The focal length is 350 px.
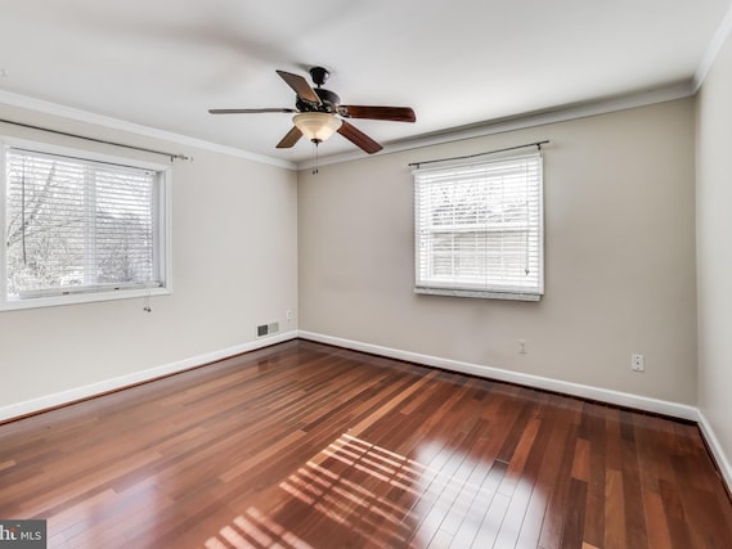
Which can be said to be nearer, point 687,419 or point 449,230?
point 687,419

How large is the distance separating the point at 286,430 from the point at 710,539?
2.29 metres

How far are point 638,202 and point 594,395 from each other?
1.58 meters

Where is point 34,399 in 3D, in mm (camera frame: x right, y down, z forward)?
(-2599, 977, 2795)

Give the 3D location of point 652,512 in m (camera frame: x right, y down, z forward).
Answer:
(1.38, 1.15, 1.69)

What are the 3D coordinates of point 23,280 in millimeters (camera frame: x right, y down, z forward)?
(-2687, 50, 2804)

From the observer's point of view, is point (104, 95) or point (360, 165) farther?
point (360, 165)

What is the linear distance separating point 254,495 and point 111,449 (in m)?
1.14

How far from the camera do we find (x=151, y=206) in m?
3.57

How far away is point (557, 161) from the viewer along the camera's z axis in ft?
9.94

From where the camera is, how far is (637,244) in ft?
8.90

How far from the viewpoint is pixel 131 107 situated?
116 inches

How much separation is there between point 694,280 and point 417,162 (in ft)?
8.44

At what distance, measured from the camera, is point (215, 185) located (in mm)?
3995

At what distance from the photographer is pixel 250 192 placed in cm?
435

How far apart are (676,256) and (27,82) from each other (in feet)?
15.8

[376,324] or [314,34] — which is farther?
[376,324]

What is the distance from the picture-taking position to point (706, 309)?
7.60 feet

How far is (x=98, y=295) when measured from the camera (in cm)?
315

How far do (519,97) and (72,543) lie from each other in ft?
12.4

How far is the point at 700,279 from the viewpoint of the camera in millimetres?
2446

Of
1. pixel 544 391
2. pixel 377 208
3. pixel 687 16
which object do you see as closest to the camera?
pixel 687 16

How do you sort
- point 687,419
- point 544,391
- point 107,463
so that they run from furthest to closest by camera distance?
point 544,391 > point 687,419 > point 107,463
